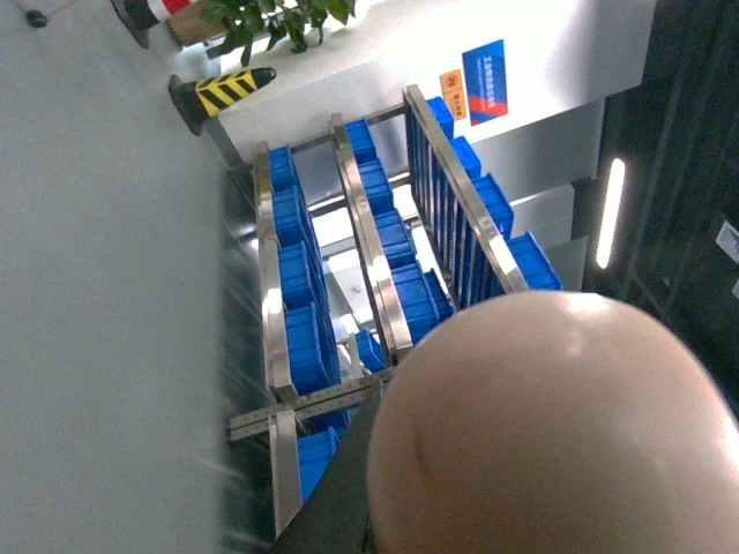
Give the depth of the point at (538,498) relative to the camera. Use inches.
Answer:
Somewhere near 2.6 in.
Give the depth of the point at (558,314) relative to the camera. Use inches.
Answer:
Somewhere near 3.3 in.
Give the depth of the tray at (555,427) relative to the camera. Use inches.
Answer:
Somewhere near 2.8 in.
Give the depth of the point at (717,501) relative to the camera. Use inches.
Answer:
Somewhere near 2.6 in.
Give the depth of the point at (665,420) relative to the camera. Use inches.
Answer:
Somewhere near 2.7 in.
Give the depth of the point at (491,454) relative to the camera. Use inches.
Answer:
Somewhere near 2.8 in.
